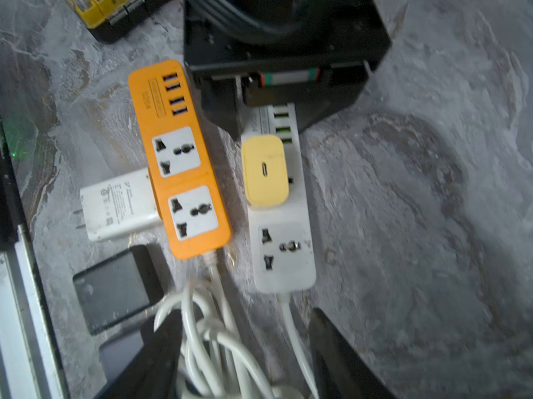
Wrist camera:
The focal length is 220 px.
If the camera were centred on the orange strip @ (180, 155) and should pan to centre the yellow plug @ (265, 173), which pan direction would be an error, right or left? left
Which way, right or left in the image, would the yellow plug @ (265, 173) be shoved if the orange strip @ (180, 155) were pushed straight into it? right
